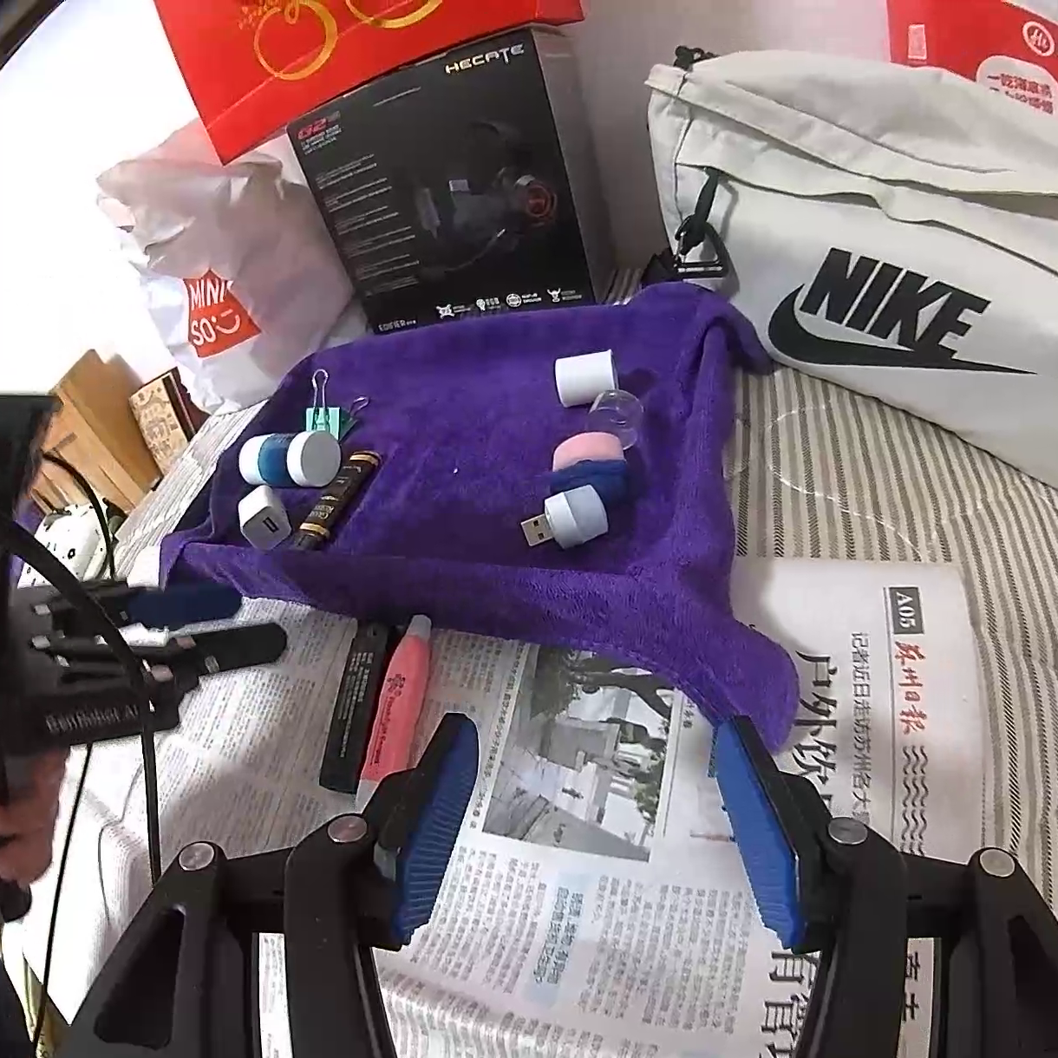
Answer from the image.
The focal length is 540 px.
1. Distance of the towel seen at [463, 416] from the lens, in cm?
31.0 cm
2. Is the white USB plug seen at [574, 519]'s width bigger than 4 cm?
no
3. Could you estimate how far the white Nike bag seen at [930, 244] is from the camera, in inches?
6.7 in
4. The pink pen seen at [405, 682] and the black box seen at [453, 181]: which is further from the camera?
the black box
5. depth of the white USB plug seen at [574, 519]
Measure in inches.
8.6 in
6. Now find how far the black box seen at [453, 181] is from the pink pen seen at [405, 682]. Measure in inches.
13.5 in
